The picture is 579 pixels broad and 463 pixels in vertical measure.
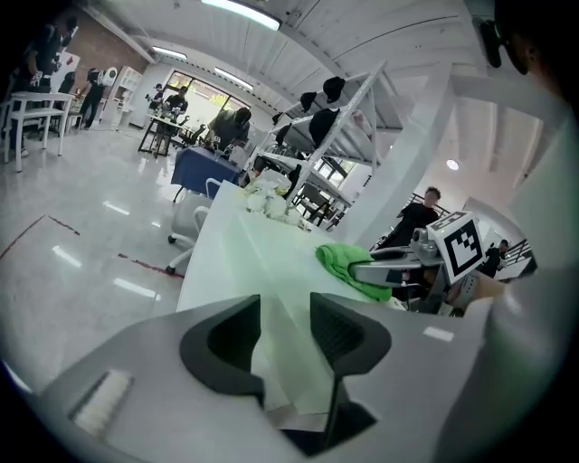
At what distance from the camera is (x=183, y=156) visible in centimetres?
111.8

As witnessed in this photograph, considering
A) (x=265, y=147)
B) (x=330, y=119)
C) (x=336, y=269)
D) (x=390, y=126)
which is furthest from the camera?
(x=265, y=147)

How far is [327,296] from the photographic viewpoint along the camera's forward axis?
101 mm

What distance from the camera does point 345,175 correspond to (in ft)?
18.24

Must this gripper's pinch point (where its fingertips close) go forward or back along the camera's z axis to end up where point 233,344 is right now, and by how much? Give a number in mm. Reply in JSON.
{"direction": "back", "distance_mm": 40}

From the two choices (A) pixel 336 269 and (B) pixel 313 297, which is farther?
(A) pixel 336 269

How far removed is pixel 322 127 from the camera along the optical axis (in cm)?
64.1

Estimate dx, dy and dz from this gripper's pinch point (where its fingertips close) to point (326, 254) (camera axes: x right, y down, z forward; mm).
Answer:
(54, -14, 88)

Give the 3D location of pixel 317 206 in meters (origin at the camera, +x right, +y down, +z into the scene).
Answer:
(0.446, -0.294, 1.798)

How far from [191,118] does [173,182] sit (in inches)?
164.38

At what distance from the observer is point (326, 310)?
9.2 cm

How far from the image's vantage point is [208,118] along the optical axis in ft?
11.47

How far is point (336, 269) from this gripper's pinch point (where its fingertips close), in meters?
0.11

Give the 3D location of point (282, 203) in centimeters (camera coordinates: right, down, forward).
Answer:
(-0.6, -6.7, 35.6)

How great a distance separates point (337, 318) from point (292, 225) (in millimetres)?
302

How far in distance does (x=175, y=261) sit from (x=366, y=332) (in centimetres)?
105.5

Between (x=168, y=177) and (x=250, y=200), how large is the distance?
241.4cm

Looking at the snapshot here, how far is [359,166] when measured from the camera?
5206mm

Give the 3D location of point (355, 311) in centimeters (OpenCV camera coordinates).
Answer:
(4.5, 5.4, 7.4)

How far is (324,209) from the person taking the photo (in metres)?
1.85

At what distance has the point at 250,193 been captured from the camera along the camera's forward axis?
0.33m

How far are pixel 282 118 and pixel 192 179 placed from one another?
175.2 centimetres

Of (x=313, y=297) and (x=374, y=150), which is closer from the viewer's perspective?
(x=313, y=297)

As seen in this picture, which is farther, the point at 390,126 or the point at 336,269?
the point at 390,126

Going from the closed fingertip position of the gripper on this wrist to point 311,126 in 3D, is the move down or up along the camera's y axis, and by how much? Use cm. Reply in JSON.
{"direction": "up", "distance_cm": 62.2}

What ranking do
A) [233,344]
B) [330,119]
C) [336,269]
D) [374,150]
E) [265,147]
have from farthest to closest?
[265,147]
[374,150]
[330,119]
[336,269]
[233,344]

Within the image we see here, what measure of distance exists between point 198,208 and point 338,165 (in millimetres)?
6198
